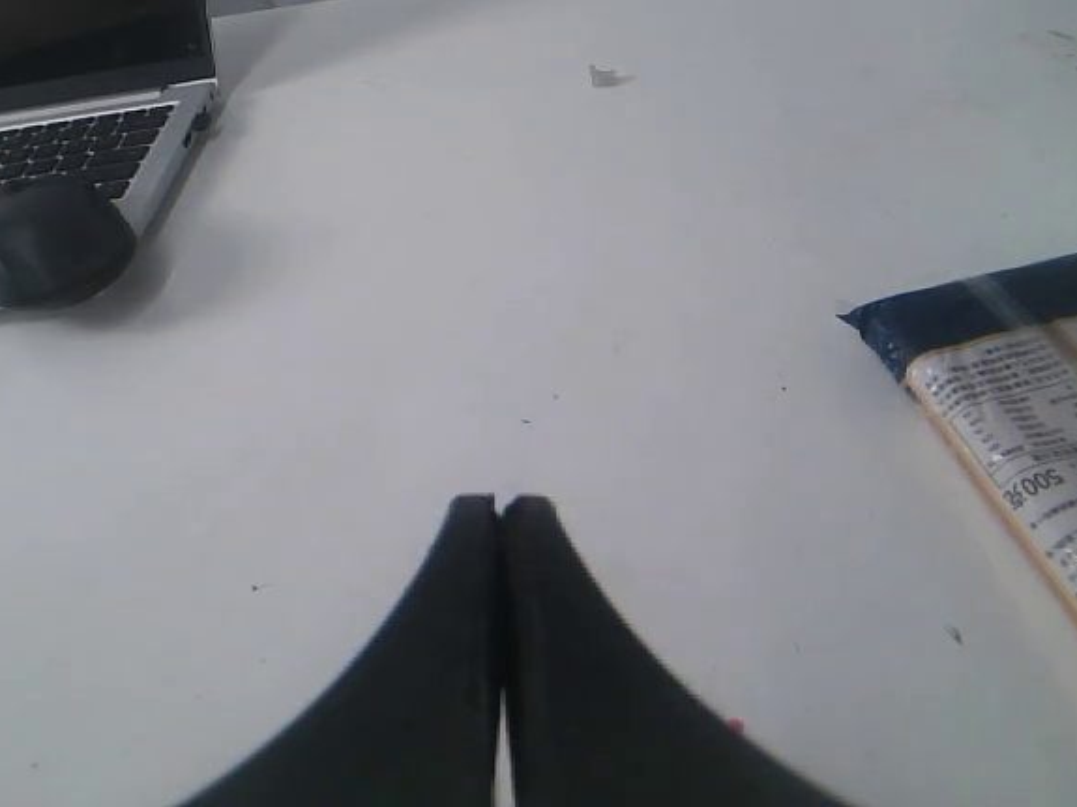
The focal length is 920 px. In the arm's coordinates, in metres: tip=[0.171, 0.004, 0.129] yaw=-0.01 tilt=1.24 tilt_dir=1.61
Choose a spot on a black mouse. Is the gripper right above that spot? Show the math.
Black mouse: pixel (55, 244)
Spot straight below the gripper: below the picture
Offset right in the picture ≈ -0.206 m
Offset up in the picture ≈ 0.259 m
Picture right, in the arm's axes = (cos(yaw), sin(yaw)) = (cos(-0.01), sin(-0.01)) = (1.000, -0.010)
Picture up, in the arm's axes = (-sin(yaw), cos(yaw)) = (0.010, 1.000)
Move = offset right × picture right + offset up × picture up = -0.206 × (1.000, -0.010) + 0.259 × (0.010, 1.000) = (-0.203, 0.261) m
Goal = tip + move = (0.171, 0.004) + (-0.203, 0.261) = (-0.032, 0.265) m
Length of the move = √((-0.203)² + 0.261²) = 0.331 m
Lined up (within 0.02 m)? 0.331 ≥ 0.02, so no
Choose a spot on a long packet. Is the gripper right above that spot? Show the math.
Long packet: pixel (988, 349)
Spot straight below the gripper: below the picture
Offset right in the picture ≈ 0.142 m
Offset up in the picture ≈ 0.146 m
Picture right, in the arm's axes = (cos(yaw), sin(yaw)) = (cos(-0.01), sin(-0.01)) = (1.000, -0.010)
Picture up, in the arm's axes = (-sin(yaw), cos(yaw)) = (0.010, 1.000)
Move = offset right × picture right + offset up × picture up = 0.142 × (1.000, -0.010) + 0.146 × (0.010, 1.000) = (0.143, 0.145) m
Goal = tip + move = (0.171, 0.004) + (0.143, 0.145) = (0.314, 0.149) m
Length of the move = √(0.143² + 0.145²) = 0.204 m
Lined up (within 0.02 m)? 0.204 ≥ 0.02, so no
